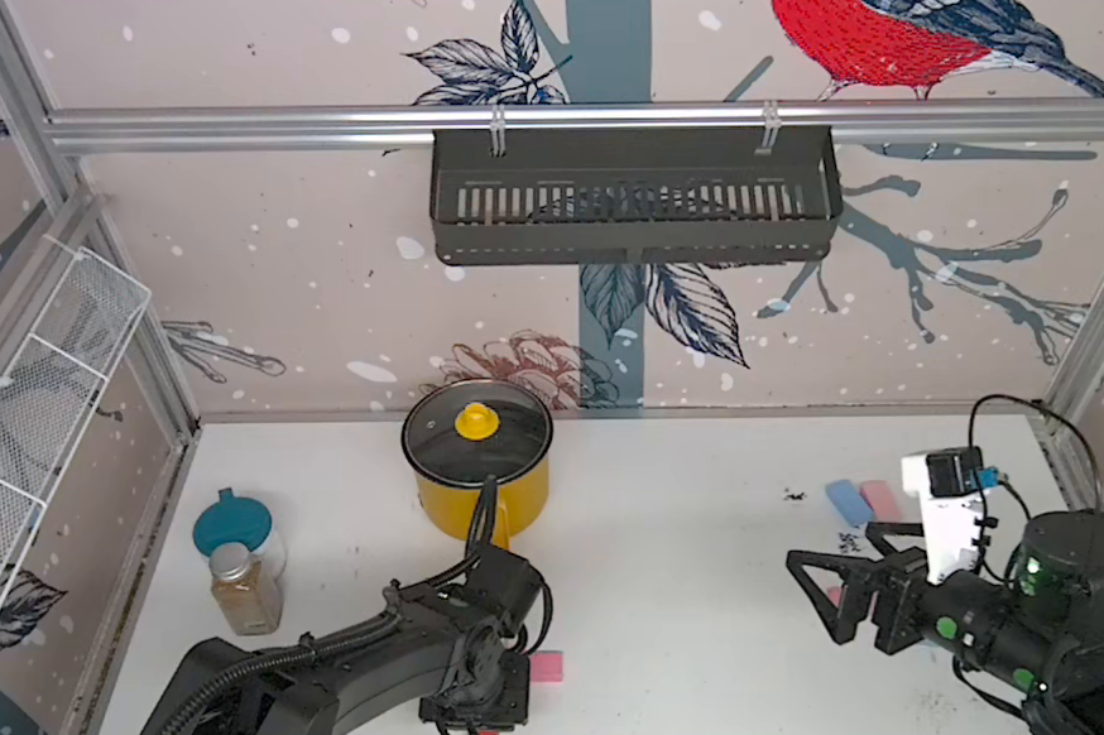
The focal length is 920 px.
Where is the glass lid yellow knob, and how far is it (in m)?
(466, 432), 1.035 m
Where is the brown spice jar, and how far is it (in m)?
(244, 586), 0.962 m
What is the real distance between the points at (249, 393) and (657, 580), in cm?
61.9
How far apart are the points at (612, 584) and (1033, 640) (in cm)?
53.0
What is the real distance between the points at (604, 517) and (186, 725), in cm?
70.3
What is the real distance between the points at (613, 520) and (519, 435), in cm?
15.4
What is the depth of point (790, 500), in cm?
114.5
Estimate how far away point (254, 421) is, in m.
1.268
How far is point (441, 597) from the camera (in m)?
0.725
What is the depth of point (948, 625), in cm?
63.3
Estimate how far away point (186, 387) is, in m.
1.241
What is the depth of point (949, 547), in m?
0.641
